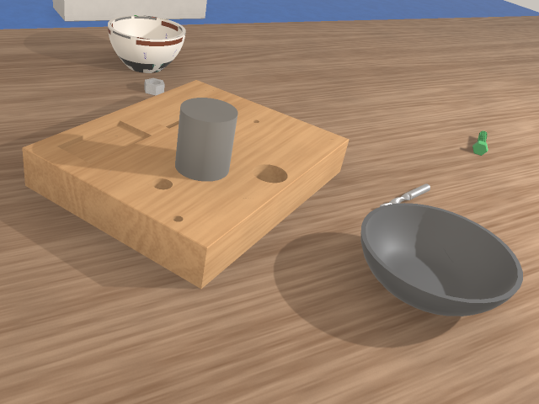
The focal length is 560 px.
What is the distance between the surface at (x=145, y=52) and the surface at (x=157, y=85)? 45 mm
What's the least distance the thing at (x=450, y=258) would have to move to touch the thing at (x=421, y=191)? 41 mm
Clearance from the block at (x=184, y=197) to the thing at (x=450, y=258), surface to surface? 57 mm
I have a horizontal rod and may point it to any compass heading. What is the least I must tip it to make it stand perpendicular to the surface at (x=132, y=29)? 16 degrees
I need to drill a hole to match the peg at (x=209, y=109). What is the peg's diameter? 39 mm
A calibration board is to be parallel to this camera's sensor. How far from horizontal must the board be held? 58 degrees
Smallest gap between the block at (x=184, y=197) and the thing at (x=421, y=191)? 49 mm
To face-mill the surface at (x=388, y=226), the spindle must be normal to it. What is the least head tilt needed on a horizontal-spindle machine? 30 degrees
